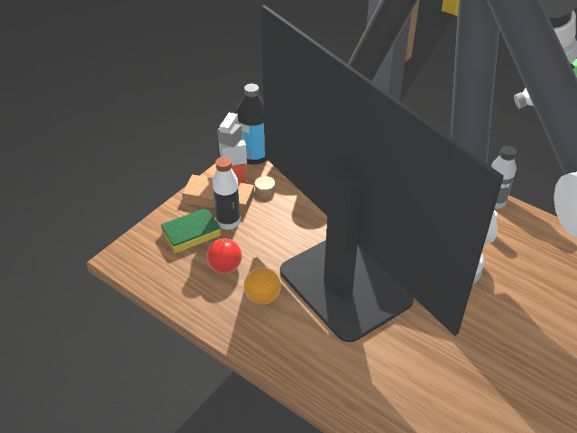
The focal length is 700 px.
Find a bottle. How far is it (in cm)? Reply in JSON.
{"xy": [225, 195], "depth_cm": 135.5}
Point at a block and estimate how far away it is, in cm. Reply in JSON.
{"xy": [228, 123], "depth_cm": 142.8}
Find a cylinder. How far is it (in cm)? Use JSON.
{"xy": [264, 187], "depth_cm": 147.9}
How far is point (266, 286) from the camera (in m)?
1.243
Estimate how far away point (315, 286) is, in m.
1.302
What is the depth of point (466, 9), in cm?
105.0
